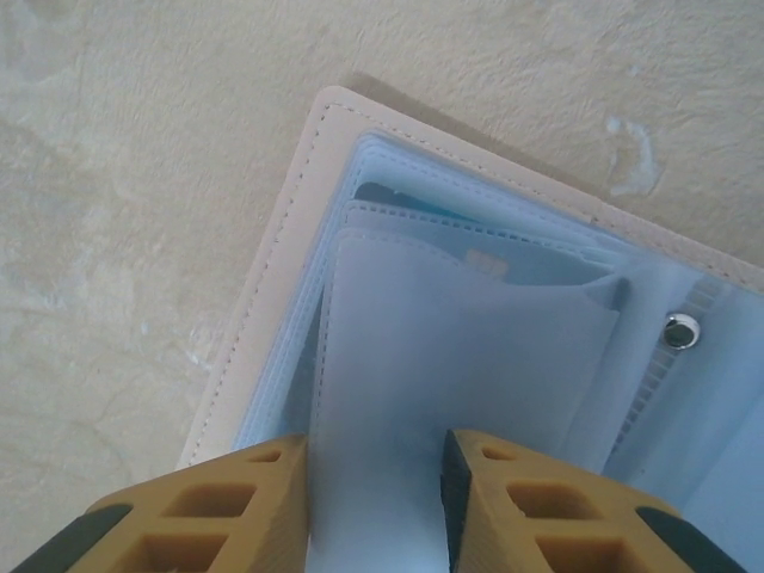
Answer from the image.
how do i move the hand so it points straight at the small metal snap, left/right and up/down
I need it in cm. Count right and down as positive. 5.3, -2.8
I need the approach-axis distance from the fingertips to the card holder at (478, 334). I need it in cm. 0.5
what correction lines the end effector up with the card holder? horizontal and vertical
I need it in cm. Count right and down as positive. 1.8, -2.5
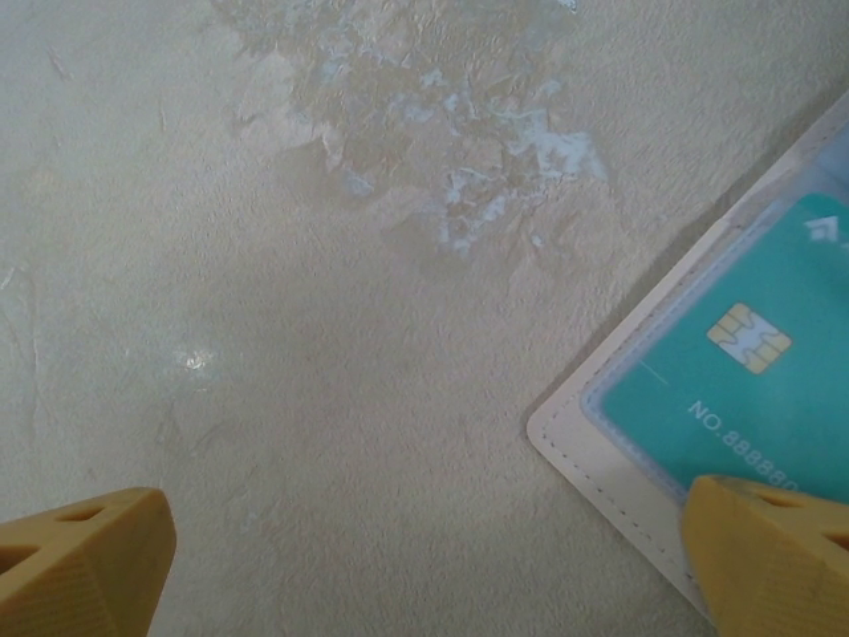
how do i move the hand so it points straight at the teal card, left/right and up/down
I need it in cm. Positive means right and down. 6.0, -2.2
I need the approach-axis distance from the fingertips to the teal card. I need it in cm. 1.4
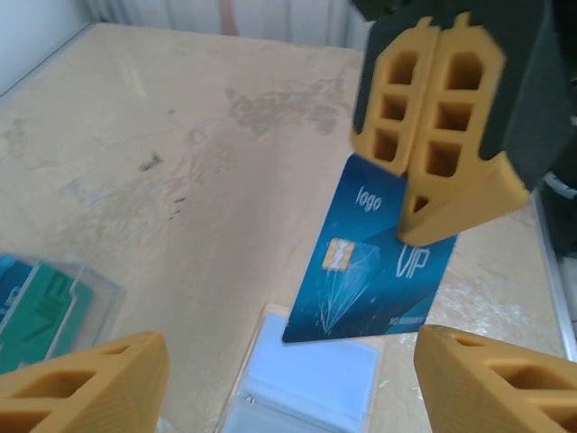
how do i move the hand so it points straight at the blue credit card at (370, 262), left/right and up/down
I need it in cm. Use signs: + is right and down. 2.5, -1.1
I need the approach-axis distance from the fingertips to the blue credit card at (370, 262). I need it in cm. 2.2
